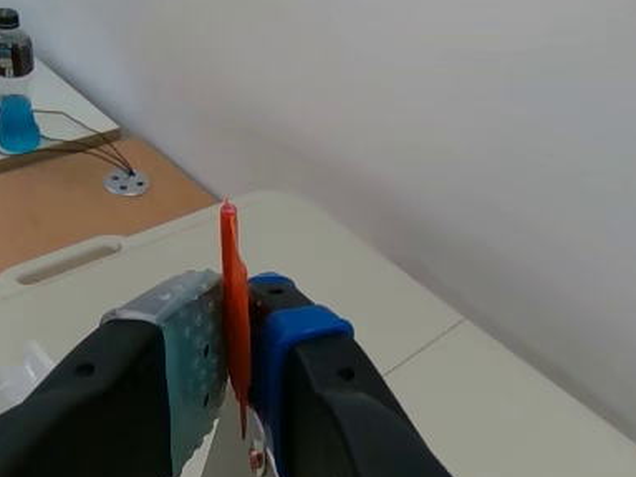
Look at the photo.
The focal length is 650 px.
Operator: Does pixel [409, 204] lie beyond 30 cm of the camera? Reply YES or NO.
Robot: YES.
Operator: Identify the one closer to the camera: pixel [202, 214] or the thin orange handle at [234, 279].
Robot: thin orange handle at [234, 279]
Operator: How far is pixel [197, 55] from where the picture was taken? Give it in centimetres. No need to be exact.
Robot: 98
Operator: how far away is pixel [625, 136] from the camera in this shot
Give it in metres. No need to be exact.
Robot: 0.59
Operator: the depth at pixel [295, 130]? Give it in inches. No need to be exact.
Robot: 35
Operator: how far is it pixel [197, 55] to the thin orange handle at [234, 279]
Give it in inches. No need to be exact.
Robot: 36
